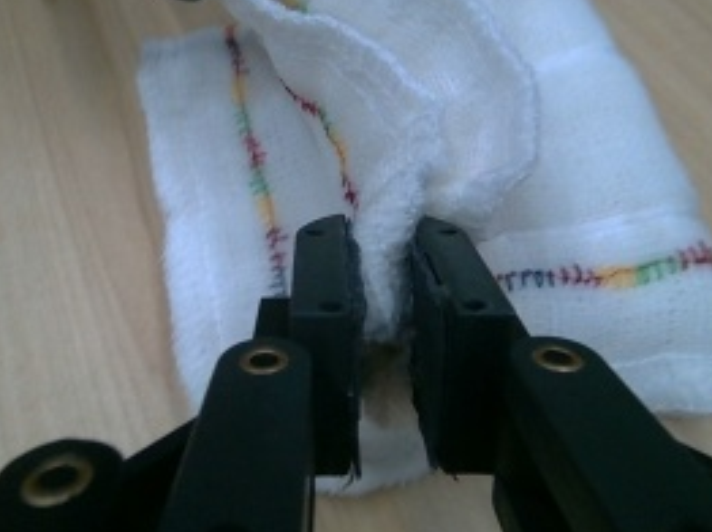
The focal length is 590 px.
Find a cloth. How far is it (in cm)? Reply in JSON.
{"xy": [414, 88], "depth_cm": 10.2}
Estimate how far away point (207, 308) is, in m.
0.14
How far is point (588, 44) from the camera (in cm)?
14.4
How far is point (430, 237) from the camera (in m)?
0.09
